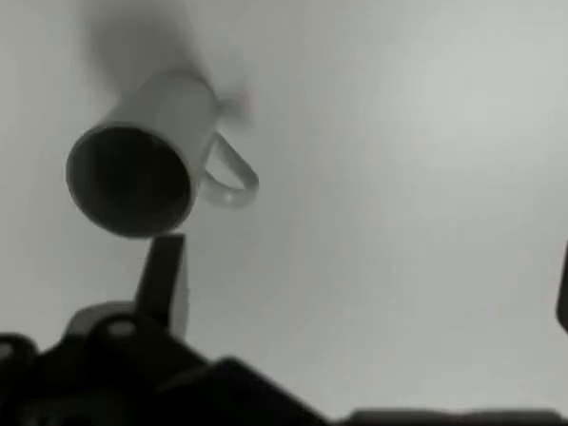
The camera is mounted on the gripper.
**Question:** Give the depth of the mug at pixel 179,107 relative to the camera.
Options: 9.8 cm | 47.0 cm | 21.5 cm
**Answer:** 47.0 cm

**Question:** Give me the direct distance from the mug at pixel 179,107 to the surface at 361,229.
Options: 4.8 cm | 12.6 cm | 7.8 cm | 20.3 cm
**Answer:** 20.3 cm

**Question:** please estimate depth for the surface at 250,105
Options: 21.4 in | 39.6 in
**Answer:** 21.4 in

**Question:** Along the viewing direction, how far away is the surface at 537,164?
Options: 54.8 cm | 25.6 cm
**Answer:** 54.8 cm

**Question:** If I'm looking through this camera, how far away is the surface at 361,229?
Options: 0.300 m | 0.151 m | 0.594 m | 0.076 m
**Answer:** 0.594 m

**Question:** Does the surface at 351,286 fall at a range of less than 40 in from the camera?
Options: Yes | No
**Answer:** Yes

